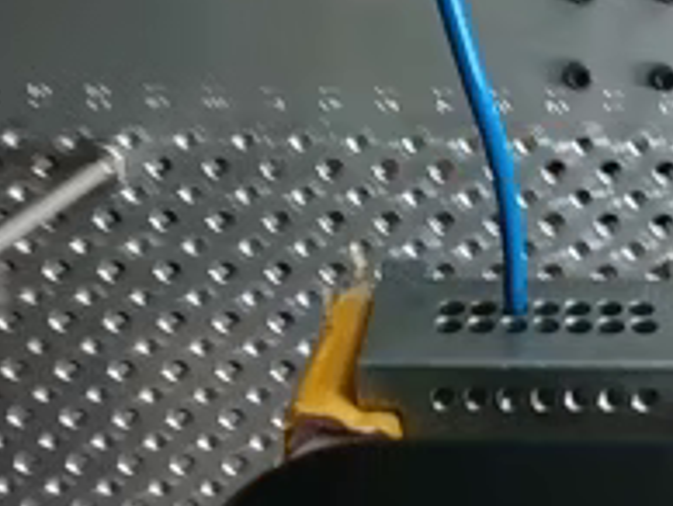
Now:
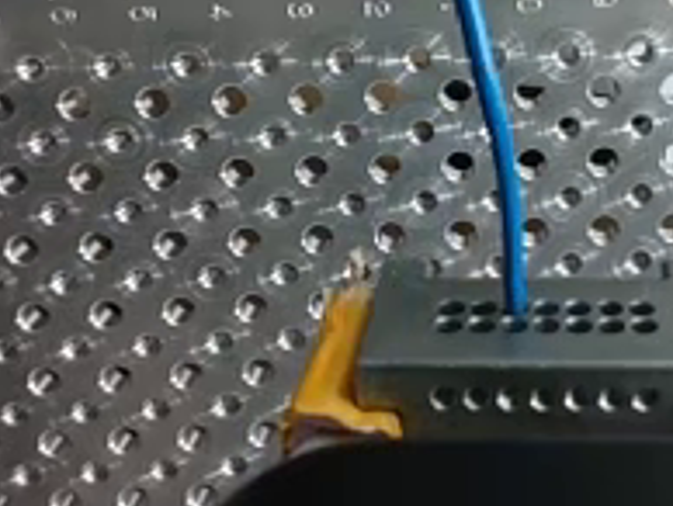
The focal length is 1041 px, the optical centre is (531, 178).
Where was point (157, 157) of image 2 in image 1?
[387, 208]
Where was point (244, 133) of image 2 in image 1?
[452, 193]
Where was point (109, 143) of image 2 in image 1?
[353, 197]
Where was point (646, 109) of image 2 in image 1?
out of view
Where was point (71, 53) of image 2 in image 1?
[333, 131]
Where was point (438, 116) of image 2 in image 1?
[597, 186]
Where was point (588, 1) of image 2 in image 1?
out of view
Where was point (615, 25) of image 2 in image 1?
out of view
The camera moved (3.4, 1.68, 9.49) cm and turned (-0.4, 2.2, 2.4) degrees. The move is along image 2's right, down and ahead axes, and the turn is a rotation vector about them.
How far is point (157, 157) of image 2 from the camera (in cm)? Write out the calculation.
In image 1: (387, 208)
Lens distortion: small
Corrected for the turn = (387, 208) rotated by (0.4, -2.2, -2.4) degrees = (347, 208)
Shift in x = 347 - 157 = 190 px
Pixels from centre = 347 - 531 = -184 px
Depth = (focal length * move right - pixels from centre * move ahead) / shift = (1041 * 3.4 - (-184) * 9.49) / 190 = (3539.4 - (-1746.16)) / 190 = 5285.56 / 190 = 27.8 cm
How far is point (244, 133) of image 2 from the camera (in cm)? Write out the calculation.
In image 1: (452, 193)
Lens distortion: small
Corrected for the turn = (452, 193) rotated by (0.4, -2.2, -2.4) degrees = (412, 190)
Shift in x = 412 - 244 = 168 px
Pixels from centre = 412 - 531 = -119 px
Depth = (focal length * move right - pixels from centre * move ahead) / shift = (1041 * 3.4 - (-119) * 9.49) / 168 = (3539.4 - (-1129.31)) / 168 = 4668.71 / 168 = 27.8 cm
